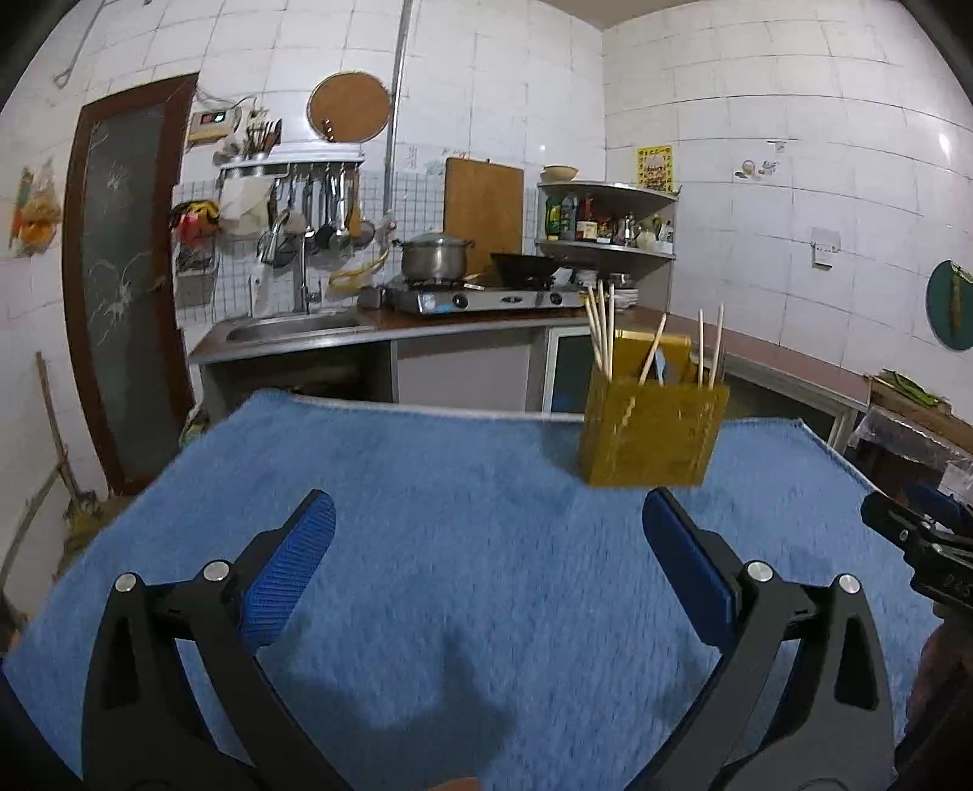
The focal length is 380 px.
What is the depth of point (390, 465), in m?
0.421
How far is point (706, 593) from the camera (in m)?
0.064
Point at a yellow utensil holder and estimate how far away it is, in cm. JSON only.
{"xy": [651, 432], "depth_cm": 37.3}
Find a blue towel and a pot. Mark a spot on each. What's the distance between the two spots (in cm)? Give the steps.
Blue towel: at (426, 487), depth ≈ 38.7 cm
Pot: at (433, 259), depth ≈ 125.0 cm
Offset across the image ≈ 56.6 cm
Depth offset = 125.0 − 38.7 = 86.3 cm
Distance = √(offset across the image² + depth offset²) = √(56.6² + 86.3²) = 103.2 cm
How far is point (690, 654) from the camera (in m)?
0.191
